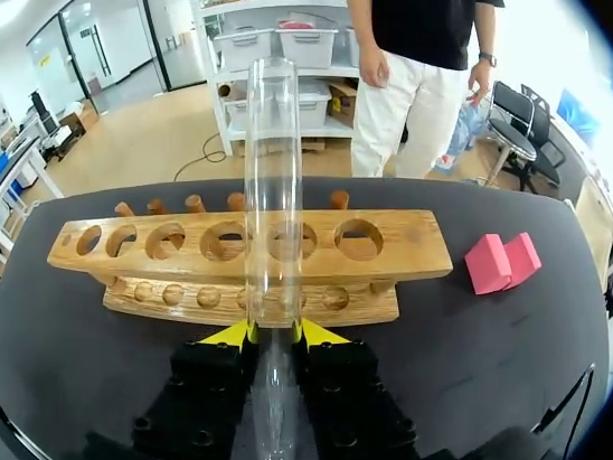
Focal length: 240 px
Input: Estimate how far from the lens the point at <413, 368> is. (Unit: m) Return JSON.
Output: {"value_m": 0.139}
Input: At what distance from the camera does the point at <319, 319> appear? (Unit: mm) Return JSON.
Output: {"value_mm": 152}
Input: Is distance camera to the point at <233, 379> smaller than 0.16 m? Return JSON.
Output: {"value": true}
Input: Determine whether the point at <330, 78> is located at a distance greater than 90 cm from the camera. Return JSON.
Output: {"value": true}
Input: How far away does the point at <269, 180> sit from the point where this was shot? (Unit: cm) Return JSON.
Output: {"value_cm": 8.5}
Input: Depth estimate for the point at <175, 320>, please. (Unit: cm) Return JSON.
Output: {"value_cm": 15.3}
